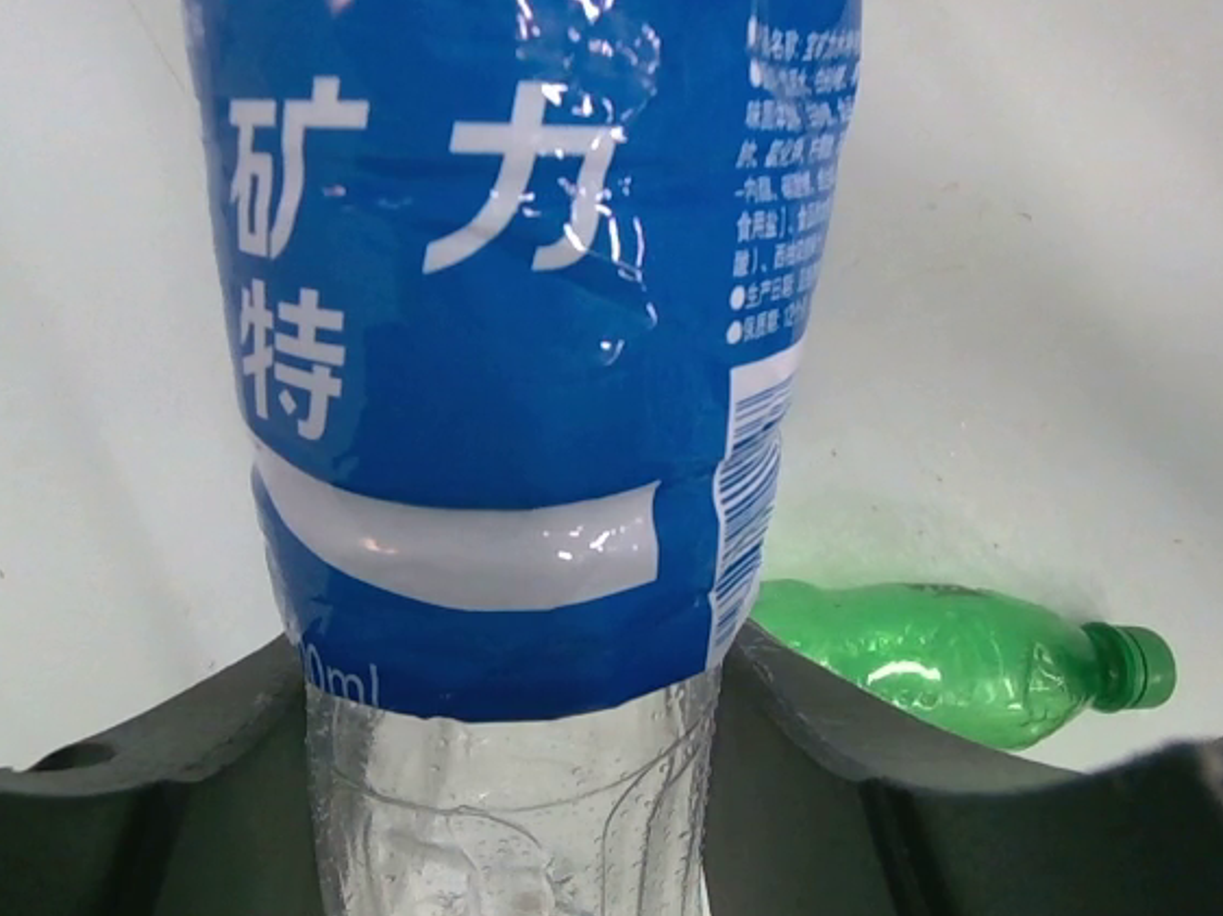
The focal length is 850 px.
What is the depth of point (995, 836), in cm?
4.7
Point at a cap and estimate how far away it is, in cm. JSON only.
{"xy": [1139, 660], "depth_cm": 29.7}
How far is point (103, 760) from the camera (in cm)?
7.5
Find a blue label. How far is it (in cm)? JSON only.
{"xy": [521, 199], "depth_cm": 6.6}
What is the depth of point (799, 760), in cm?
7.8
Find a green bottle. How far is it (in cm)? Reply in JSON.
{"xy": [991, 666], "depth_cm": 28.0}
